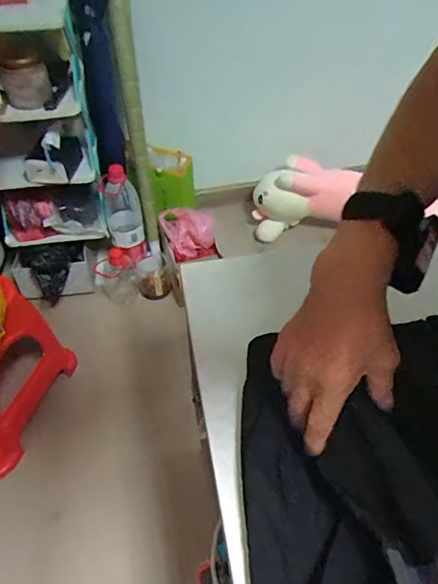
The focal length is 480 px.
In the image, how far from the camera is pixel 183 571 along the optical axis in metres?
0.95

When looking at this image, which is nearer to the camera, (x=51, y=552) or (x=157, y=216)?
(x=51, y=552)

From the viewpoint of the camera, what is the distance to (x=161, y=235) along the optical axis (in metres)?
1.25

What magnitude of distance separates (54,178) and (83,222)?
0.15 meters

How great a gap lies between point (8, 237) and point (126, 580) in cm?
78.5

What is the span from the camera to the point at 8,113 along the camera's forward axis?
2.965 feet

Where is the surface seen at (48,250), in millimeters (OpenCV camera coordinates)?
(-413, -100, 1165)

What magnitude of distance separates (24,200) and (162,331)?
44.1 cm

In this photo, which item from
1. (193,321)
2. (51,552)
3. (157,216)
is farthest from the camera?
(157,216)

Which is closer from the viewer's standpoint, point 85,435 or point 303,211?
point 85,435

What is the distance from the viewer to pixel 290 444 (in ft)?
1.50

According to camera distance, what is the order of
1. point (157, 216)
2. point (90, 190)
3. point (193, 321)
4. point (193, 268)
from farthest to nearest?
point (157, 216), point (90, 190), point (193, 268), point (193, 321)

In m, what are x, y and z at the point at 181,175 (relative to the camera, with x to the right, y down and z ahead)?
(-0.098, -0.305, 1.259)

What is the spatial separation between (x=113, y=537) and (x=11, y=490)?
8.96 inches

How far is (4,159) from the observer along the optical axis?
964 mm

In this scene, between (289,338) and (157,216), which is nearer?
(289,338)

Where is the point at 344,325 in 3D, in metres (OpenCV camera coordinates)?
(0.098, 0.026, 0.375)

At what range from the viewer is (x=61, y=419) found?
1033 mm

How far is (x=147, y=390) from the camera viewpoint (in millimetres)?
1077

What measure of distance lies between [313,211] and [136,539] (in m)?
0.98

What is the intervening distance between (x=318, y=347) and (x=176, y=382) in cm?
75.4

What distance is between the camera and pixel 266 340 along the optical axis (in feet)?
1.78

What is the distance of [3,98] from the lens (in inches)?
39.20
